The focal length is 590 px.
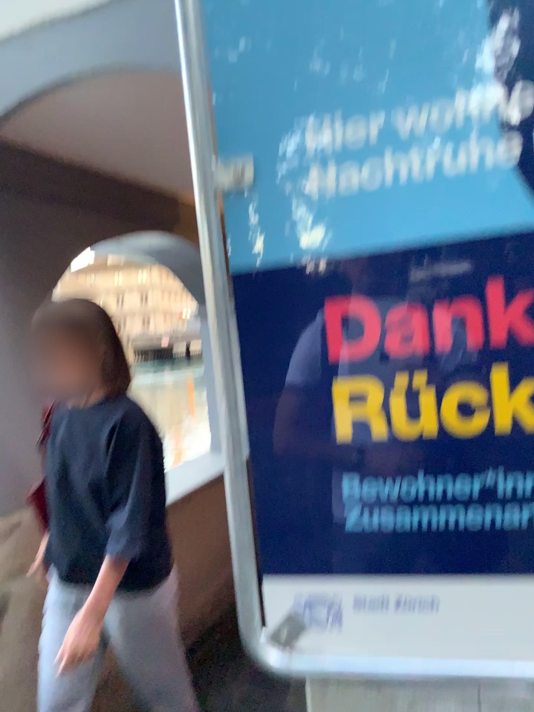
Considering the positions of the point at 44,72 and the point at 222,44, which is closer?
the point at 222,44

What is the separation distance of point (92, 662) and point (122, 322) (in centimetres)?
167

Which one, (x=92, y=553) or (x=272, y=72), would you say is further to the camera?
(x=92, y=553)

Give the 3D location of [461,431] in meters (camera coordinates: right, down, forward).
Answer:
(0.23, 0.10, 0.68)

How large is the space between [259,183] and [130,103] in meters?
1.11

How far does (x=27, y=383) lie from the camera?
215 cm

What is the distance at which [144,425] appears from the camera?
5.31 feet

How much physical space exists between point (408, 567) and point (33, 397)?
1765mm

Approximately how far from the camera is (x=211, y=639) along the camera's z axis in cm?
308

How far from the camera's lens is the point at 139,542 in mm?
1447

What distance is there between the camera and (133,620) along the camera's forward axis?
161 centimetres

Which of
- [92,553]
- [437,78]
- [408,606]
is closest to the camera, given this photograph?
[437,78]

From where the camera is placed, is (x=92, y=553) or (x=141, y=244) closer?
(x=92, y=553)

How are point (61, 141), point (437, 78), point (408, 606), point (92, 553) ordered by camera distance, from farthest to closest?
point (61, 141) → point (92, 553) → point (408, 606) → point (437, 78)

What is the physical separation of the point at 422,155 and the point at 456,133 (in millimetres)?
42

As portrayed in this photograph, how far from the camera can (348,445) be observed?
71 cm

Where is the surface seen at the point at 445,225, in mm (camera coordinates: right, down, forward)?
(205, -141, 678)

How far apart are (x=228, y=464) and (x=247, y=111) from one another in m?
0.44

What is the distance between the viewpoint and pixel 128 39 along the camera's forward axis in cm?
153

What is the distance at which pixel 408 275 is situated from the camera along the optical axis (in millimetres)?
688

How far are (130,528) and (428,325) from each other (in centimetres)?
105

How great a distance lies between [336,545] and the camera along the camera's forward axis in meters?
0.73

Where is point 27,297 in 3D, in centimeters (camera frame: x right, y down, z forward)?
(-88, -19, 219)
